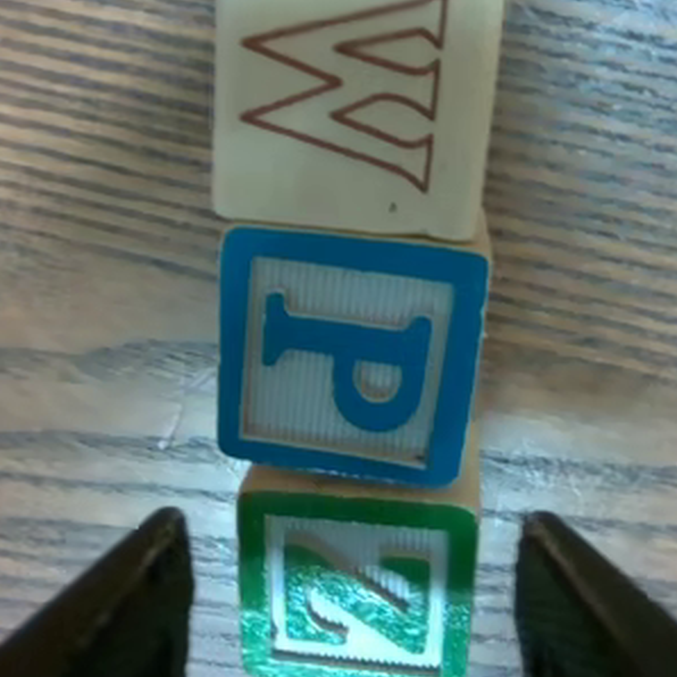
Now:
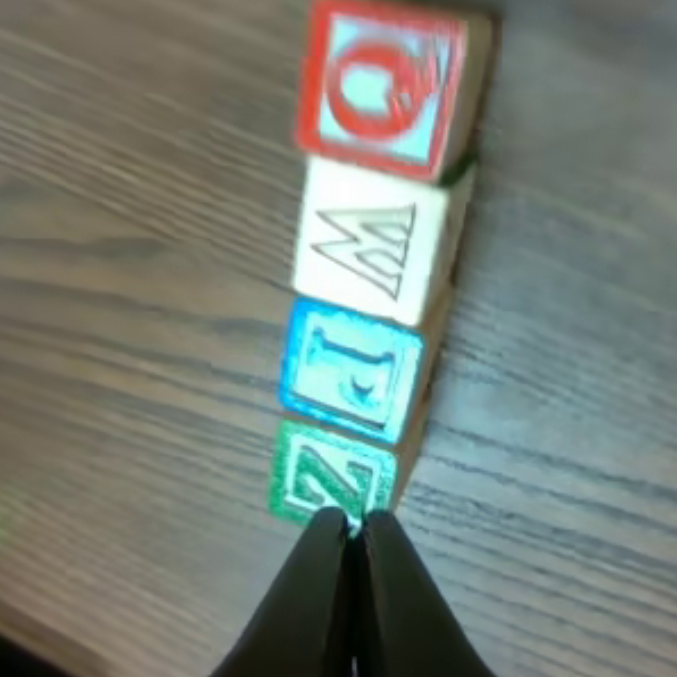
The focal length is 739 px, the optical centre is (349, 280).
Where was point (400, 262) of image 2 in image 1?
[428, 111]
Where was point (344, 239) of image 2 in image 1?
[308, 88]
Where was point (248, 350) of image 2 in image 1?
[148, 398]
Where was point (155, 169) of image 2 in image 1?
out of view
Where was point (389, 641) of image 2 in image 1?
on the gripper
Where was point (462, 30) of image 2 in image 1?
out of view
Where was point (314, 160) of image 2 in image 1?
out of view
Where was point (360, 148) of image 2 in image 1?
out of view
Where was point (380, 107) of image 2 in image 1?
out of view
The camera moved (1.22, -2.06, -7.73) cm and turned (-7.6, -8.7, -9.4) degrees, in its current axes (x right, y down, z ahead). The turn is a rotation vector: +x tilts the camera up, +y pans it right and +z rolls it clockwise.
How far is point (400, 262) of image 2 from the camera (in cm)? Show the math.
In image 1: (428, 111)
Lens distortion: small
With the camera's turn undone = (428, 111) rotated by (7.6, 8.7, 9.4) degrees = (587, 23)
Parallax in y = 23 - 262 = -239 px
Pixels from centre = 23 - 280 = -257 px
Depth = (focal length × move down - pixels from centre × move ahead) / parallax = (739 × (-2.06) - (-257) × (-7.73)) / (-239) = (-1522.34 - 1986.61) / (-239) = -3508.95 / (-239) = 14.7 cm
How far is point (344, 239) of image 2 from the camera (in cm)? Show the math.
In image 1: (308, 88)
Lens distortion: small
With the camera's turn undone = (308, 88) rotated by (7.6, 8.7, 9.4) degrees = (463, -17)
Parallax in y = -17 - 239 = -256 px
Pixels from centre = -17 - 280 = -297 px
Depth = (focal length × move down - pixels from centre × move ahead) / parallax = (739 × (-2.06) - (-297) × (-7.73)) / (-256) = (-1522.34 - 2295.81) / (-256) = -3818.15 / (-256) = 14.9 cm
